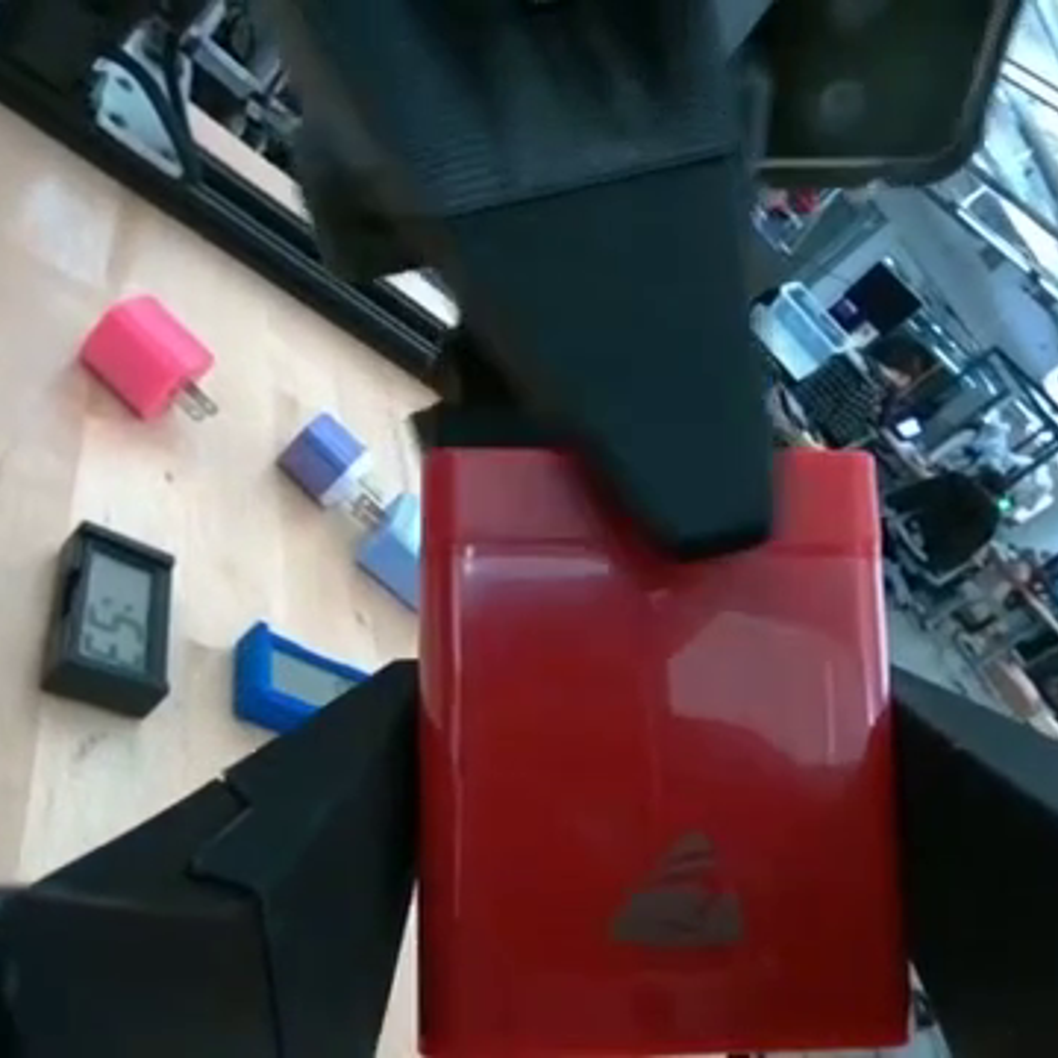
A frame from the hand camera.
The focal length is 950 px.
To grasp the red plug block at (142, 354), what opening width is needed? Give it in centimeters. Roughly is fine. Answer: 4 centimeters
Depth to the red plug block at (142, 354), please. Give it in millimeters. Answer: 387 millimeters
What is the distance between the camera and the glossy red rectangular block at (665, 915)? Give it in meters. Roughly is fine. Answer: 0.08 meters
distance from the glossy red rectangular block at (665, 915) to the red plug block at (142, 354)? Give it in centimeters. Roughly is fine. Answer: 37 centimeters
